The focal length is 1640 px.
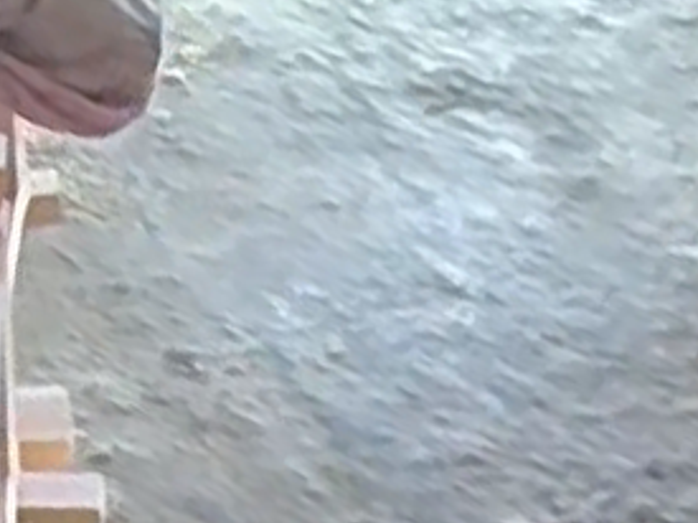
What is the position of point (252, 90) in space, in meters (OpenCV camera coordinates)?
(-0.146, -0.255, 2.487)

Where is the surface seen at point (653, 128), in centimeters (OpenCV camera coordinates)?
(43.2, -18.7, 243.5)

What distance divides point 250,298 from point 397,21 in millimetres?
690

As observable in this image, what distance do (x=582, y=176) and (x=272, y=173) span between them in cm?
43.2

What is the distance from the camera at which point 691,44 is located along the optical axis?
8.400 ft

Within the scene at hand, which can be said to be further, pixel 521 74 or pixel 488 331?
pixel 521 74

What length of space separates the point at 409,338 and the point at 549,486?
28.8cm

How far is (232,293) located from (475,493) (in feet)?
1.542

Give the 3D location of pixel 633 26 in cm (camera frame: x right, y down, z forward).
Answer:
(42.6, -35.2, 258.7)

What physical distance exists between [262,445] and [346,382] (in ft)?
0.454

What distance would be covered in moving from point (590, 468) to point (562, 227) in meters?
0.461

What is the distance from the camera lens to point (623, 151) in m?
2.390

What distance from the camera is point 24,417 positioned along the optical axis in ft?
3.896

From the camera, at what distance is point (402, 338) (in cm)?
206.6

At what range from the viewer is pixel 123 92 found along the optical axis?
1.161 m

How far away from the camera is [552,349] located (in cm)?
206.0

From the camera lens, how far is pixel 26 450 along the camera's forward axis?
3.925 ft

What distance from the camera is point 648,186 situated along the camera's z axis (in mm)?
2339

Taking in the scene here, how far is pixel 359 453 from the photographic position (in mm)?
1936
